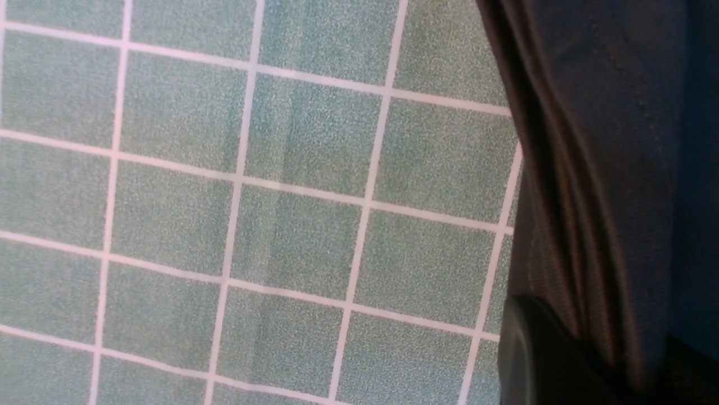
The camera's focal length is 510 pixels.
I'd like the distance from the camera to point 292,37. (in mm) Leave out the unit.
176

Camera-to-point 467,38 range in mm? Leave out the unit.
170

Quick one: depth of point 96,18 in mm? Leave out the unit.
183

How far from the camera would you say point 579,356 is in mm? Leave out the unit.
91

